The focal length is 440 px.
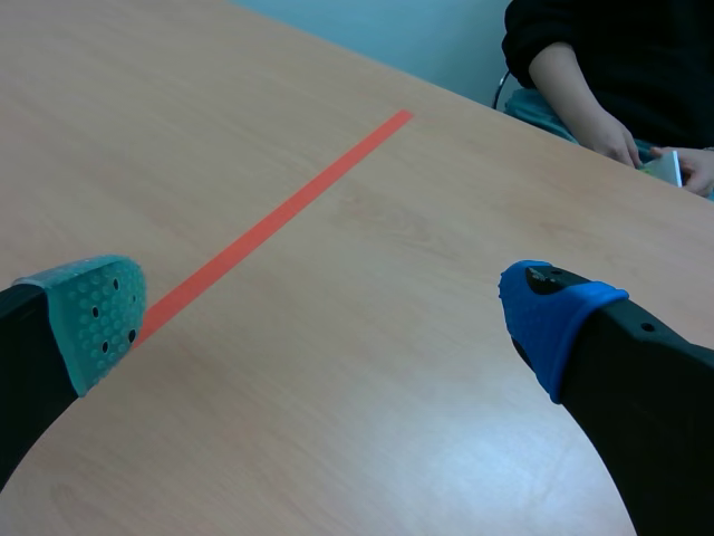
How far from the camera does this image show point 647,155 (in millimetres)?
711

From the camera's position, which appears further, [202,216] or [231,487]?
[202,216]

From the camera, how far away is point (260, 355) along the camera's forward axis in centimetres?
33.2

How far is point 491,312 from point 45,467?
34.0 centimetres

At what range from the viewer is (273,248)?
401 mm

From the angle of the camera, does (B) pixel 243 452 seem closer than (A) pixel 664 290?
Yes

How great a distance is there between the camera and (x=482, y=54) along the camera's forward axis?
107.8cm

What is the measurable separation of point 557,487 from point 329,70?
0.568 meters

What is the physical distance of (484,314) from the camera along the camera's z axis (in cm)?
37.8

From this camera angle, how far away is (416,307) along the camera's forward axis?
0.375m

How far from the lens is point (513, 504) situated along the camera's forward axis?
0.283m

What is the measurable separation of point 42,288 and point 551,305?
0.103 metres

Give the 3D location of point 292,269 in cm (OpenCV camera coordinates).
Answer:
(-6.3, 0.3, 38.8)

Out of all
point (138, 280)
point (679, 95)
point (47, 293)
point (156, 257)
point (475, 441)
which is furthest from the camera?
point (679, 95)

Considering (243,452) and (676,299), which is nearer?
(243,452)

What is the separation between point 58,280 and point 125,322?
0.90 inches

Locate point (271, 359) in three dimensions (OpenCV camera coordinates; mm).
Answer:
(-70, 71, 331)

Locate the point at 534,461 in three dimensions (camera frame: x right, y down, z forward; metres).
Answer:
(0.119, 0.137, 0.302)

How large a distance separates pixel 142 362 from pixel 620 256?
44.9 centimetres

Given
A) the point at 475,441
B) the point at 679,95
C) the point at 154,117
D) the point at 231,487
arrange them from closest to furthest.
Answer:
the point at 231,487, the point at 475,441, the point at 154,117, the point at 679,95

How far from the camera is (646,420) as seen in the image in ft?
0.229

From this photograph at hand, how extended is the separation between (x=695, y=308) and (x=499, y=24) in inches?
34.01

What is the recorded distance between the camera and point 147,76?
0.565 m
